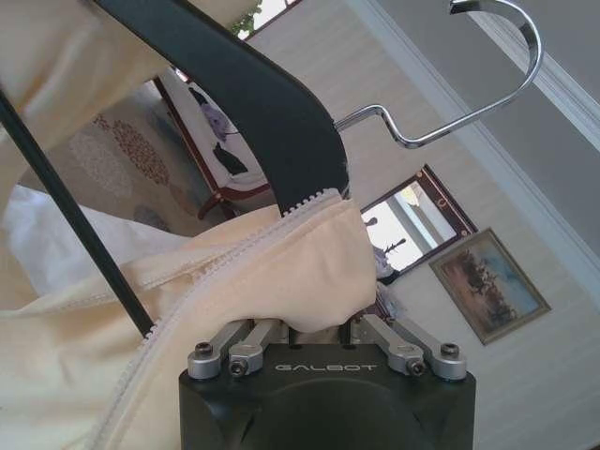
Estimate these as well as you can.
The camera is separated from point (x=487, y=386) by 119 inches.
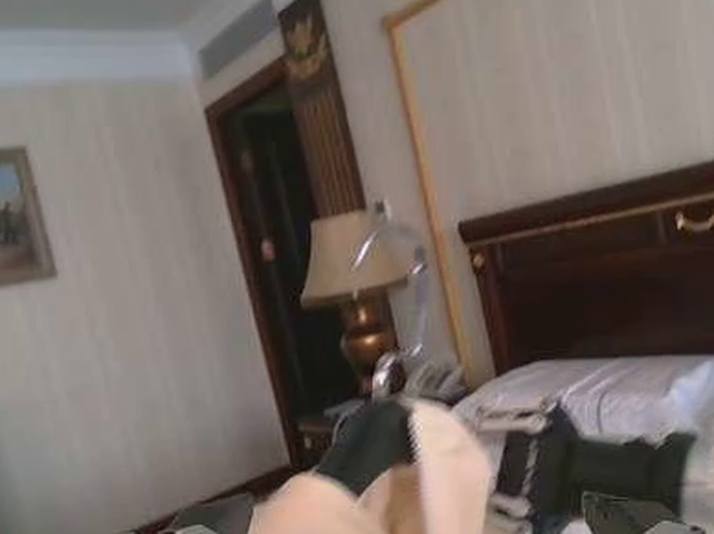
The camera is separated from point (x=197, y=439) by 151 inches.
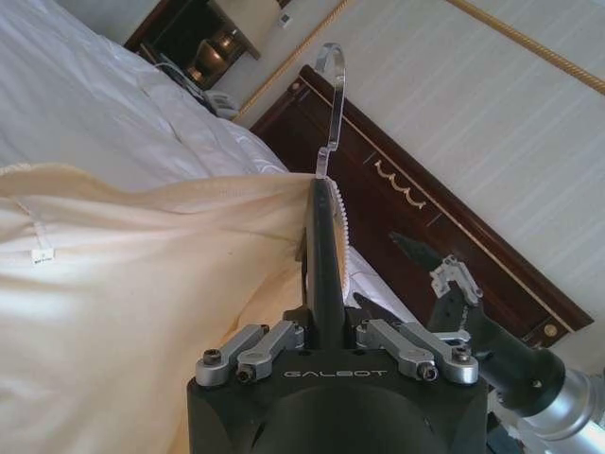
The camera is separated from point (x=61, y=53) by 34 inches.
